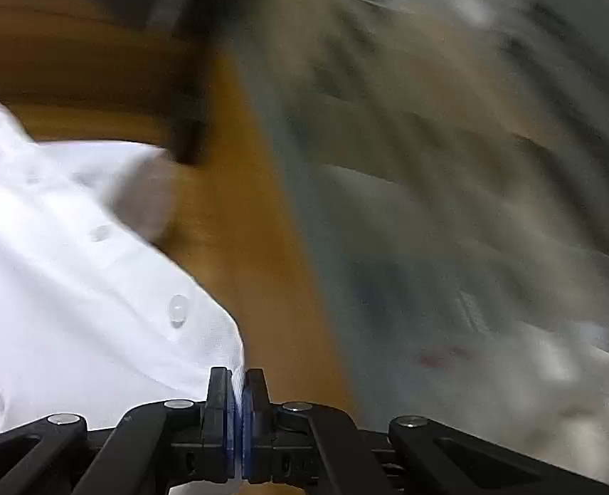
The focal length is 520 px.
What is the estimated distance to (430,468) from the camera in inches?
2.84

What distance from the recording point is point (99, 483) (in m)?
0.061

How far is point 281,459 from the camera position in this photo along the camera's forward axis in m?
0.088

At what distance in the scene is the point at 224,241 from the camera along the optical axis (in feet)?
1.375

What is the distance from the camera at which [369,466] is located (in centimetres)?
7.3

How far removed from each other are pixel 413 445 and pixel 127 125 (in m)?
0.495

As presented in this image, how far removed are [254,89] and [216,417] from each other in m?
0.326

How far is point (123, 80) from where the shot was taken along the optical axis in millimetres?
495

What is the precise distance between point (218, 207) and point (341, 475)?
37.4 cm

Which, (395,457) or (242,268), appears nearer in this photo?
(395,457)

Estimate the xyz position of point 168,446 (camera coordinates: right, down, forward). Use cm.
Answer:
(-2.2, 3.3, 8.2)

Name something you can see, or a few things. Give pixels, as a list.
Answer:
- dark post [189,109]
- lowest visible button [178,309]

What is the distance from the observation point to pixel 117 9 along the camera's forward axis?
43.2 centimetres

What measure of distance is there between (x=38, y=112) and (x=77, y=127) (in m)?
0.046

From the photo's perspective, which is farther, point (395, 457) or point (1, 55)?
point (1, 55)

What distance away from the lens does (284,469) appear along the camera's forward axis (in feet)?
0.292

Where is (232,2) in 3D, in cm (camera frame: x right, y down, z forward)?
(-5.8, -21.7, 43.2)
